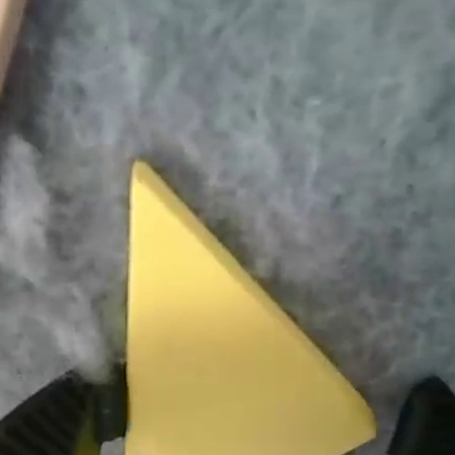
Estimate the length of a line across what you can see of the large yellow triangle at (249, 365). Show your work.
True size ≈ 4.0 cm
Endpoints: (128, 363), (333, 368)
Size in pixels = √((333 − 128)² + (368 − 363)²) = 205 px
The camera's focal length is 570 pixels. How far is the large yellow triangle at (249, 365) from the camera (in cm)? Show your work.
Distance from the camera = focal length × true size ÷ size in pixels = 570 × 4.0 ÷ 205 = 11.1 cm
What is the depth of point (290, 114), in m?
0.091
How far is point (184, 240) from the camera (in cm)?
9.7
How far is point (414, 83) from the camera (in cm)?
8.8
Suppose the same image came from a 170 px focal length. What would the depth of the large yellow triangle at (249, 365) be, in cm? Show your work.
Distance from the camera = focal length × true size ÷ size in pixels = 170 × 4.0 ÷ 205 = 3.3 cm
